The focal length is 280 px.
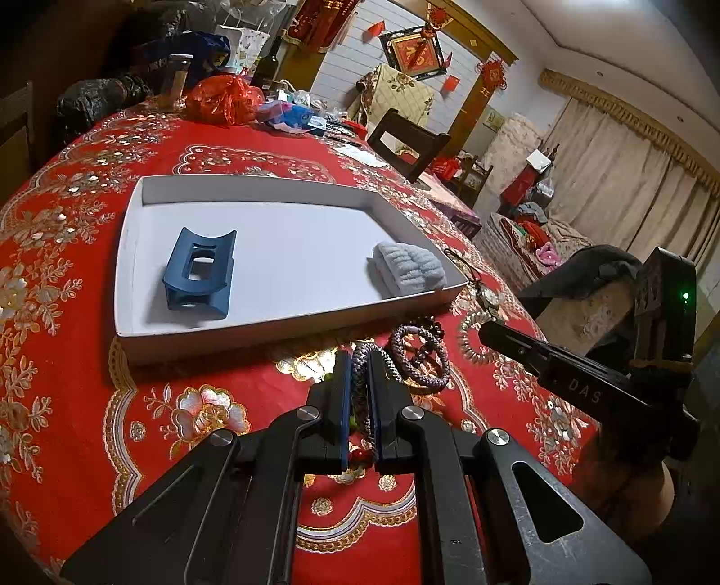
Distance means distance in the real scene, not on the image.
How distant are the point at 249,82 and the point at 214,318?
959 mm

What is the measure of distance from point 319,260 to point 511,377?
249 millimetres

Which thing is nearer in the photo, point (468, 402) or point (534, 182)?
point (468, 402)

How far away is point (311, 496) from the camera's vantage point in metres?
0.124

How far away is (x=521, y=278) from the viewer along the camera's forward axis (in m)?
2.288

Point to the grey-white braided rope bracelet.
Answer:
(360, 383)

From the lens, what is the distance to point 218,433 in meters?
0.066

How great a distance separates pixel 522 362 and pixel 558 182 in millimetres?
3715

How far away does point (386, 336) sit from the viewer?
24.2 centimetres

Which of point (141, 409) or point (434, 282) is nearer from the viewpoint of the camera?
point (141, 409)

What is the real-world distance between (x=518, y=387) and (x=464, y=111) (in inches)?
142.79

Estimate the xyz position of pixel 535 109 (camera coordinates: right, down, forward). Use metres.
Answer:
(2.534, -2.626, 2.641)

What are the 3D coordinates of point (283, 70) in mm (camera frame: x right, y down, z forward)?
(-678, -2094, 1895)

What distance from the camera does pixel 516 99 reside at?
2650mm

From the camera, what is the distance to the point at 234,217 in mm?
274

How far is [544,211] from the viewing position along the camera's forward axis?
2767mm

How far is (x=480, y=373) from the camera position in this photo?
0.255 metres

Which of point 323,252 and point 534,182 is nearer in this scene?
point 323,252
